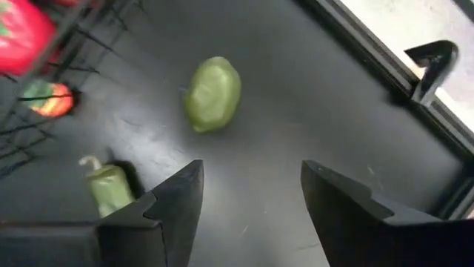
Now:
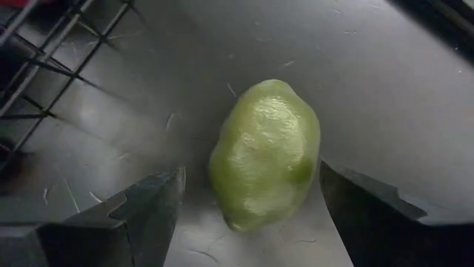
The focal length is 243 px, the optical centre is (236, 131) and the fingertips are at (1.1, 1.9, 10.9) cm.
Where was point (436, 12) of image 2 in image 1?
[339, 25]
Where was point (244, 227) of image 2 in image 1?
[200, 129]
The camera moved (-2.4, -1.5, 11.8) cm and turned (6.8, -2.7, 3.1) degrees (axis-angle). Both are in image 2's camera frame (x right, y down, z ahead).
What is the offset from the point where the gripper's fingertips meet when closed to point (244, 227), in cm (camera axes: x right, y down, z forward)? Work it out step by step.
In image 1: (200, 129)
Lens distortion: small
Corrected for the turn = (200, 129) rotated by (-6.8, 2.7, -3.1) degrees = (212, 160)
Shift in y = 160 - 227 = -67 px
Pixels from centre = 160 - 131 = 29 px
Depth = (focal length * move down - pixels from centre * move ahead) / shift = (243 * (-1.5) - 29 * 11.8) / (-67) = (-364.5 - 342.2) / (-67) = -706.7 / (-67) = 10.5 cm
Right of the camera = (x - centre x) * depth / focal length = (244 - 236) * 10.5 / 243 = 0.3 cm
Down from the camera = (y - centre y) * depth / focal length = (227 - 131) * 10.5 / 243 = 4.1 cm
From the fingertips = (right, down, depth) - fingertips = (0.3, 4.1, 10.5) - (1.1, 1.9, 10.9) = (-0.8, 2.2, -0.4) cm
Between the fingers? no
